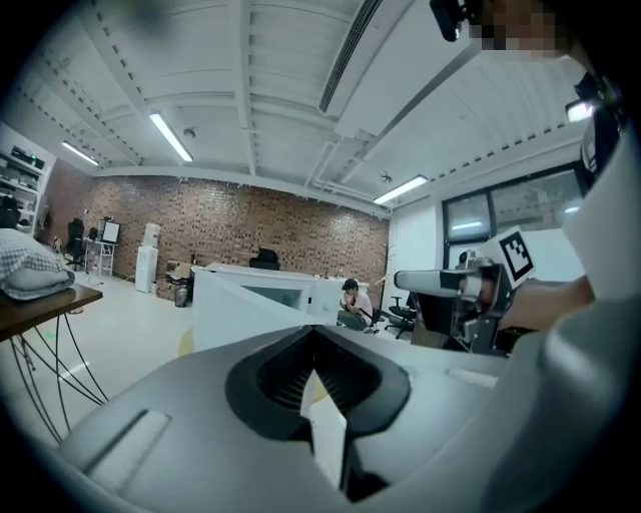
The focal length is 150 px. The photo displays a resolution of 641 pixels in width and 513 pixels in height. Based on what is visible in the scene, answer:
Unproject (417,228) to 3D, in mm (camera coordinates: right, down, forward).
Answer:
(2146, -589, 3005)

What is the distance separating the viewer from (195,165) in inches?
96.85

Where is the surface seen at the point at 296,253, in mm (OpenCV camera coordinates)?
(-489, -30, 3110)

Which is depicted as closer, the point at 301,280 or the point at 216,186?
the point at 301,280

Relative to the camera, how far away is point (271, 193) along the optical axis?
300.3 cm

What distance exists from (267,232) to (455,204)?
4.029 m

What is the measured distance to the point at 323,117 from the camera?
5.333 ft

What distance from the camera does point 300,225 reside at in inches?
124.46

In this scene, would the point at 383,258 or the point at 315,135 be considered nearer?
the point at 315,135

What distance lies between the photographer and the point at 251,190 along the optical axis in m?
2.874

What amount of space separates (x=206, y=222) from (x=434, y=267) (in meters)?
4.548

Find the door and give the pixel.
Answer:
(235,311)

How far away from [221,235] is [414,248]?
4.015 metres

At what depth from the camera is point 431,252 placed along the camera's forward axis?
2.630 metres

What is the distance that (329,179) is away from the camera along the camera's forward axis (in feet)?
9.976

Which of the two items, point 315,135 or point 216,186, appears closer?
point 315,135

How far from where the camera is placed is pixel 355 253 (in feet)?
11.574

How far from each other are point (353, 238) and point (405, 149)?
2.133 metres
